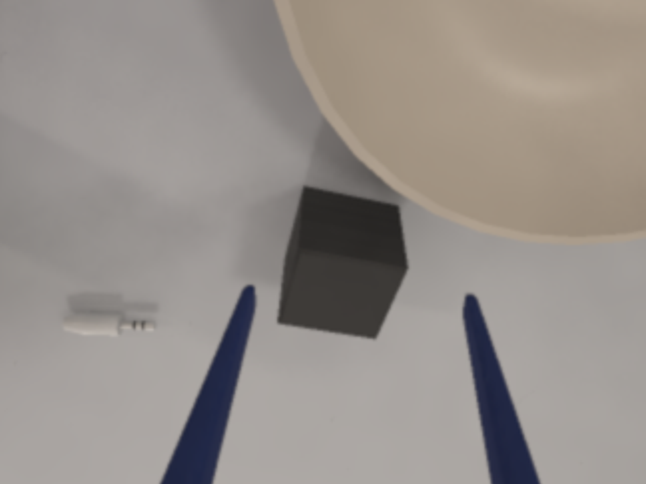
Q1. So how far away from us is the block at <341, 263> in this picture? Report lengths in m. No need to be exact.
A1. The depth is 0.16 metres.

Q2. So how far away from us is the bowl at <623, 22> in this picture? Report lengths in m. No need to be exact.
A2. The depth is 0.14 metres.

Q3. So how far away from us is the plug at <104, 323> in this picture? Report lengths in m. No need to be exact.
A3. The depth is 0.22 metres.

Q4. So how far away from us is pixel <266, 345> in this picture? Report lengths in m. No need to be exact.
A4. The depth is 0.24 metres.

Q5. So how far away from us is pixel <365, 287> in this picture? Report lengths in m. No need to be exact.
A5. The depth is 0.17 metres.

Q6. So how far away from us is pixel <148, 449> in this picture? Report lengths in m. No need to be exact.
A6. The depth is 0.30 metres.

